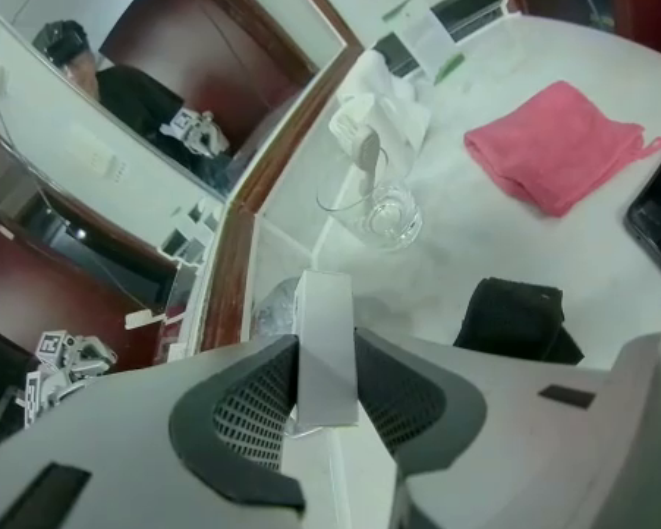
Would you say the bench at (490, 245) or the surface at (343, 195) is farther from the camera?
The surface at (343, 195) is deeper.
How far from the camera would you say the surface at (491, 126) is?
17.7 centimetres.
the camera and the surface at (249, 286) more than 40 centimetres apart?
no
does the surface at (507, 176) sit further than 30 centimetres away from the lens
no
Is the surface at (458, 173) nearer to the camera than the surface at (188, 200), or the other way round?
The closer one is the surface at (458, 173).
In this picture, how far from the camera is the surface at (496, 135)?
Maybe 17.2 centimetres.
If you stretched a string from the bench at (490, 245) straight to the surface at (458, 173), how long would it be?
Around 9.4 centimetres, point to point.
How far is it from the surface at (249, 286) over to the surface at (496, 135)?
Around 28.3 centimetres, point to point.
